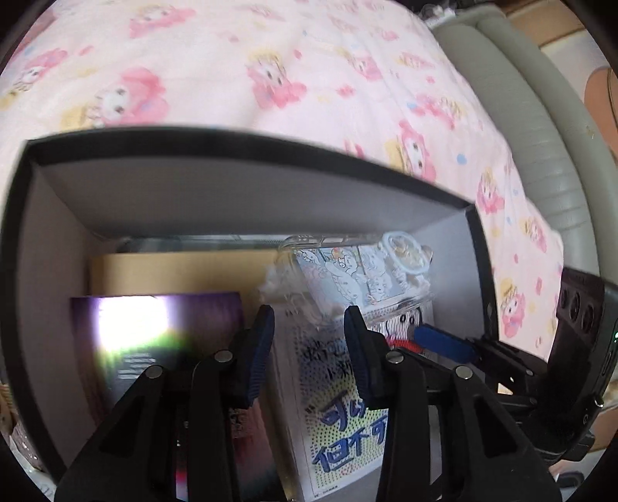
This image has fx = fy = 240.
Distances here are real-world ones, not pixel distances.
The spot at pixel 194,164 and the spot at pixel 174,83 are 14.6 centimeters apart.
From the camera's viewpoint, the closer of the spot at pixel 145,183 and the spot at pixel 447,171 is the spot at pixel 145,183.
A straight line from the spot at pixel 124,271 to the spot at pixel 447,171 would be 36.9 centimeters long.
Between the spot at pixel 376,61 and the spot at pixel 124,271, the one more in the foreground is the spot at pixel 124,271.
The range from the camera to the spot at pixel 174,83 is 14.3 centimeters.
